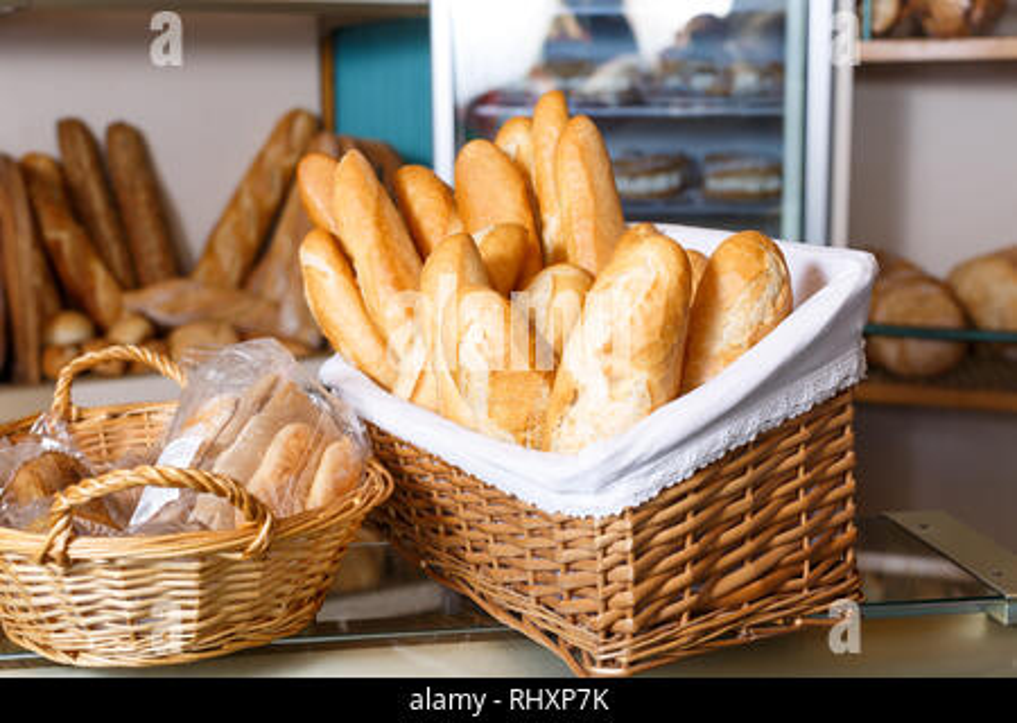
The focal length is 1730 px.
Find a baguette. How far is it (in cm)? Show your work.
Position in the image: (622, 346)
Opposite edges: (568, 453), (674, 242)
Span in the image = √((674 − 568)² + (453 − 242)²) = 236 px
Actual span ≈ 22.0 cm
Depth = focal length × actual span / span in the image = 1730 × 22.0 / 236 = 161.3 cm
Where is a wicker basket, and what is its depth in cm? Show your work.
Position in the image: (649, 552)
Opposite edges: (401, 552), (853, 538)
Span in the image = √((853 − 401)² + (552 − 538)²) = 452 px
Actual span ≈ 44.0 cm
Depth = focal length × actual span / span in the image = 1730 × 44.0 / 452 = 168.4 cm
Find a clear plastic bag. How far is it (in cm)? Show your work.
Position in the image: (254, 439)
Opposite edges: (134, 511), (342, 403)
Span in the image = √((342 − 134)² + (511 − 403)²) = 234 px
Actual span ≈ 24.0 cm
Depth = focal length × actual span / span in the image = 1730 × 24.0 / 234 = 177.4 cm
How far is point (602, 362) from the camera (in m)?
1.624
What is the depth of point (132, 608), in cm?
160.6
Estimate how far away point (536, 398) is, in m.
1.699
